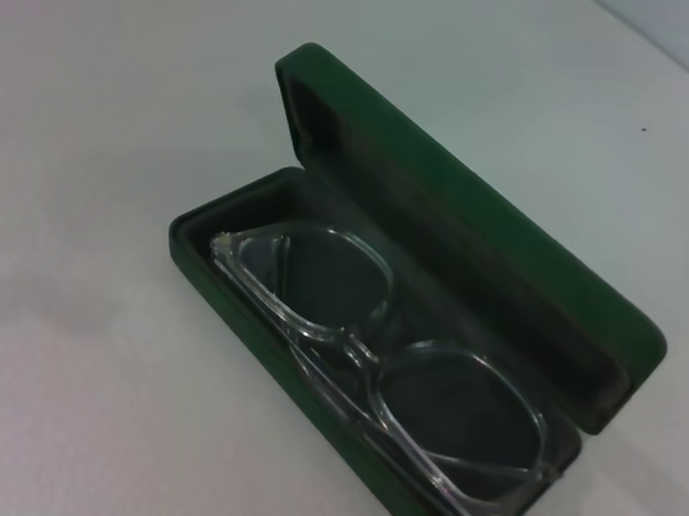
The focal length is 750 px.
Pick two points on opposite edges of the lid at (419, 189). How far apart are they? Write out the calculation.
Actual size ≈ 15.8 cm
Edges: (282, 60), (634, 392)
Size in pixels = sqrt((634 - 282)^2 + (392 - 60)^2) = 484 px
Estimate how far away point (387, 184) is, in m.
0.257
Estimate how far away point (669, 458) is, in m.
0.277
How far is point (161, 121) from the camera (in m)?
0.339
